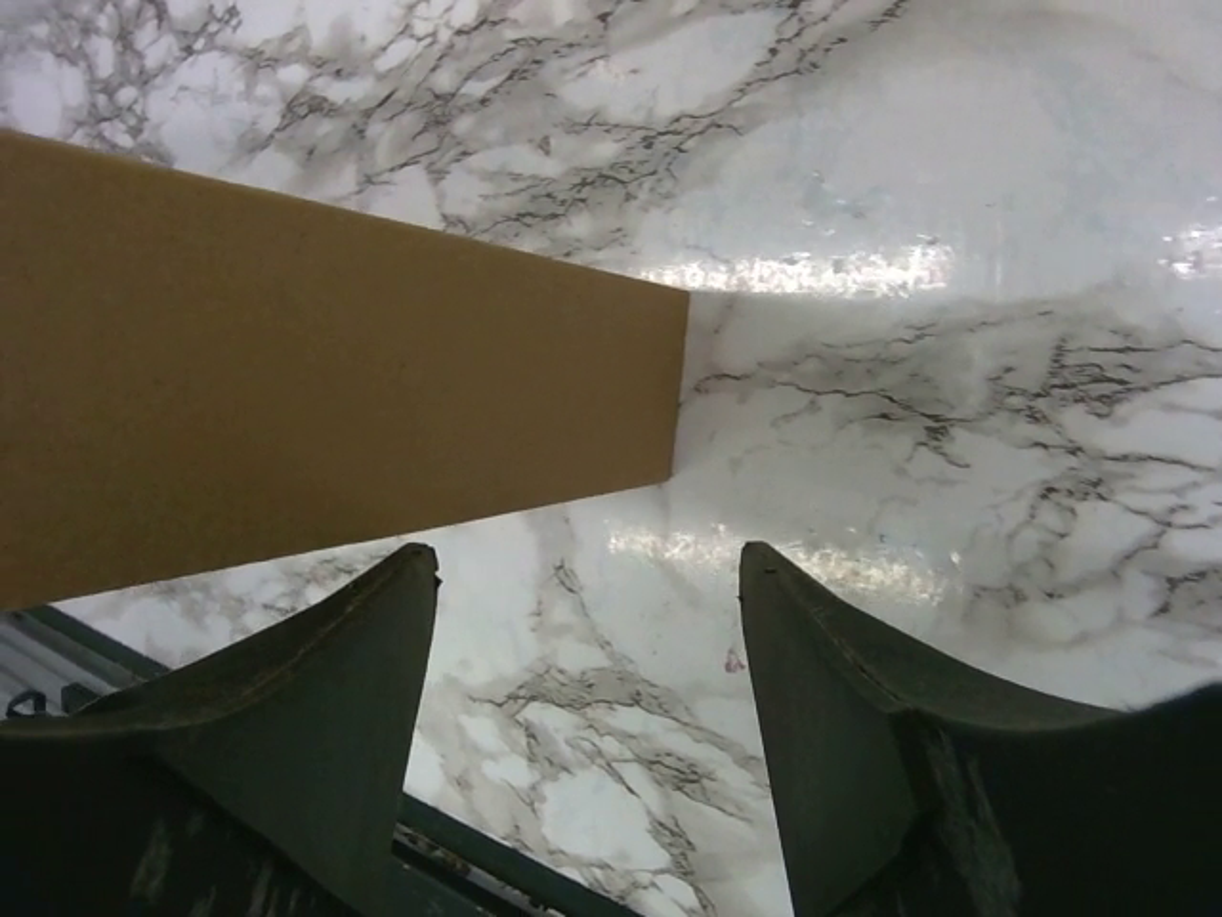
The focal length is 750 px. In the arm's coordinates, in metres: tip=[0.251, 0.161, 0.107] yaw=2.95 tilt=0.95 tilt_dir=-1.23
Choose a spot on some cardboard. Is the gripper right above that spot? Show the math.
Cardboard: at (249, 373)
Spot straight below the gripper: (775, 501)
Gap right in the picture ≈ -0.024 m
Gap up in the picture ≈ 0.037 m
Picture right, in the arm's axes = (cos(yaw), sin(yaw)) = (cos(2.95), sin(2.95)) = (-0.982, 0.190)
Picture up, in the arm's axes = (-sin(yaw), cos(yaw)) = (-0.190, -0.982)
Move = gap right * picture right + gap up * picture up = -0.024 * (-0.982, 0.190) + 0.037 * (-0.190, -0.982) = (0.017, -0.041) m
Target = tip + move = (0.251, 0.161) + (0.017, -0.041) = (0.268, 0.120) m
Length of the move = sqrt(0.017^2 + (-0.041)^2) = 0.044 m
Lined up (within 0.02 m)? 0.044 >= 0.02, so no
